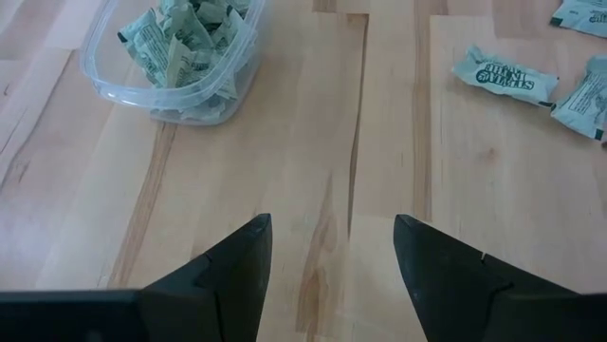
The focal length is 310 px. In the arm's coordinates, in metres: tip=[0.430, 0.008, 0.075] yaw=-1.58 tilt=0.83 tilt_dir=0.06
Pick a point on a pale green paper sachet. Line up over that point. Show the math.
Pale green paper sachet: at (580, 15)
Going straight down, the gripper lands at: (334, 263)
Offset right in the image ≈ 0.172 m
Offset up in the image ≈ 0.155 m
Image right, in the arm's axes = (cos(yaw), sin(yaw)) = (cos(-1.58), sin(-1.58)) = (-0.009, -1.000)
Image up, in the arm's axes = (-sin(yaw), cos(yaw)) = (1.000, -0.009)
Move = offset right * image right + offset up * image up = 0.172 * (-0.009, -1.000) + 0.155 * (1.000, -0.009) = (0.153, -0.173) m
Goal = tip + move = (0.430, 0.008) + (0.153, -0.173) = (0.583, -0.165) m
Length of the move = sqrt(0.153^2 + (-0.173)^2) = 0.231 m
Already lined up (within 0.02 m)? 0.231 >= 0.02, so no
